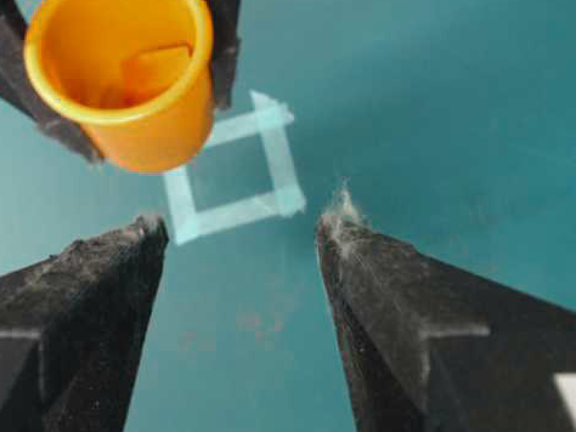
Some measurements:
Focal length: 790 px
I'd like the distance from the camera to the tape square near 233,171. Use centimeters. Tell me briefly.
Measured from the camera, the tape square near 233,171 is 40.1 cm away.
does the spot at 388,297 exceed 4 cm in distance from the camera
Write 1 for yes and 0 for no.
1
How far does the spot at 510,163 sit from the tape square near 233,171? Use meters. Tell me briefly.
The straight-line distance between the tape square near 233,171 and the spot at 510,163 is 0.135 m.
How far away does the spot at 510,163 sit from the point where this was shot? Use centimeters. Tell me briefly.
The spot at 510,163 appears at a camera distance of 38.3 cm.
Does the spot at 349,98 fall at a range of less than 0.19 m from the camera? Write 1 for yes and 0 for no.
0
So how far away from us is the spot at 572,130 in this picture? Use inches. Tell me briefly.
The spot at 572,130 sits 15.1 in from the camera.
